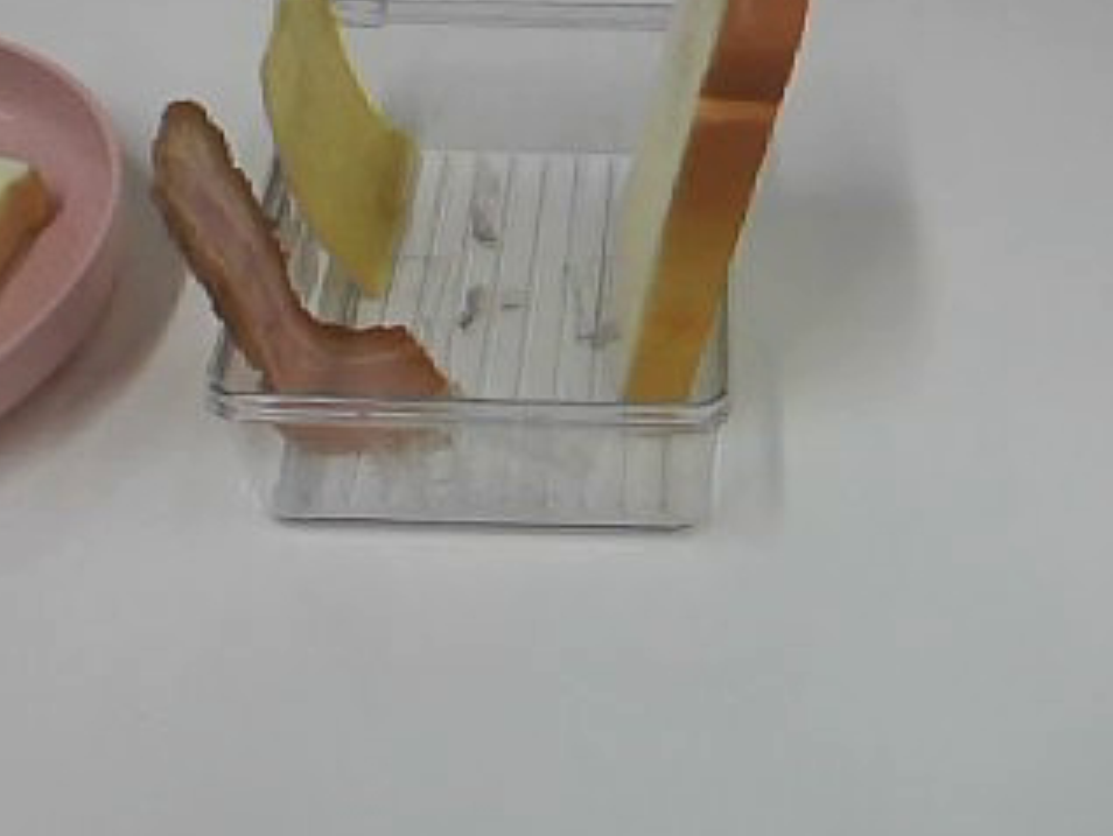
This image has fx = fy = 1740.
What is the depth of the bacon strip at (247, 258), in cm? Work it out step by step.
Physical size ≈ 8.0 cm
Edges: (152, 155), (375, 397)
Apparent size = √((375 − 152)² + (397 − 155)²) = 329 px
Distance = focal length × physical size ÷ apparent size = 1740 × 8.0 ÷ 329 = 42.3 cm
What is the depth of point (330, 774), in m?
0.423
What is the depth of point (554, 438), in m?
0.448
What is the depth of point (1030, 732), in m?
0.431
